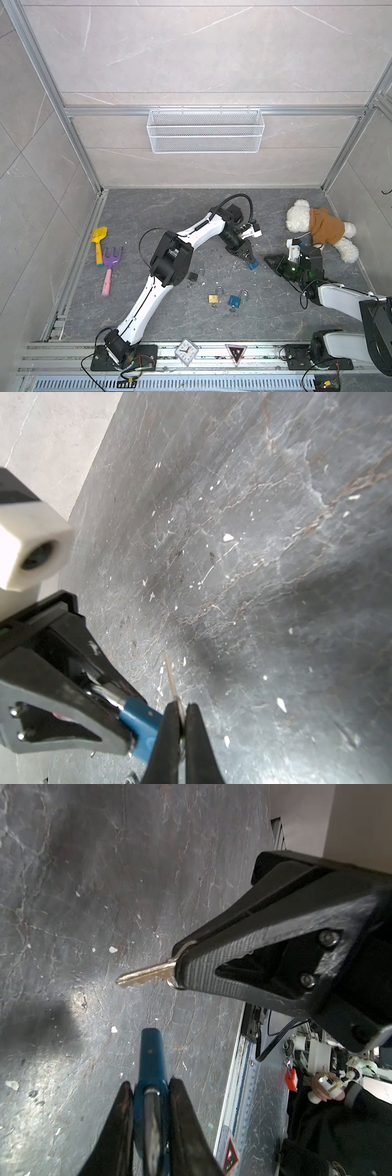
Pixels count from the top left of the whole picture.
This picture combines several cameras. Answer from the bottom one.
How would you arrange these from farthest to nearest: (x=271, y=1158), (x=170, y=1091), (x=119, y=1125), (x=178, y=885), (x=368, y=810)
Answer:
(x=271, y=1158) → (x=178, y=885) → (x=368, y=810) → (x=170, y=1091) → (x=119, y=1125)

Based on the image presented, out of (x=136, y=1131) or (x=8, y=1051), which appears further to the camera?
(x=8, y=1051)

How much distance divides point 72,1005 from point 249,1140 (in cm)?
44.5

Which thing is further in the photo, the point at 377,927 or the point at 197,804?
the point at 197,804

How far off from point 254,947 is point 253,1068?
0.380 m

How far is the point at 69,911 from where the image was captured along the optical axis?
0.107m

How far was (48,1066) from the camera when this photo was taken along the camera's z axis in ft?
0.344

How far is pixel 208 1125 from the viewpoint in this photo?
0.287 m

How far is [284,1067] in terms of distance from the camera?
682mm

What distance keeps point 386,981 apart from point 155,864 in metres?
0.149

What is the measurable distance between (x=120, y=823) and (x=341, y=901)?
0.129 metres

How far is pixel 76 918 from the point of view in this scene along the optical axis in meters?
0.112

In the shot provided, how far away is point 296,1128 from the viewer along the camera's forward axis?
0.956 m

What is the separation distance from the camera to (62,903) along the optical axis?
0.104 meters

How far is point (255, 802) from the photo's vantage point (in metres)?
0.353

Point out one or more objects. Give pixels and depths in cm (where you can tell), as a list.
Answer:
- brass key [143, 977]
- padlock [150, 1055]: 9.2 cm

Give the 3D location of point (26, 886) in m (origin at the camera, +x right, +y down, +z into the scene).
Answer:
(-0.079, -0.041, 0.088)

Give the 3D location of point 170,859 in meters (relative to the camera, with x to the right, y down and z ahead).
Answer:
(-0.022, -0.096, 0.181)
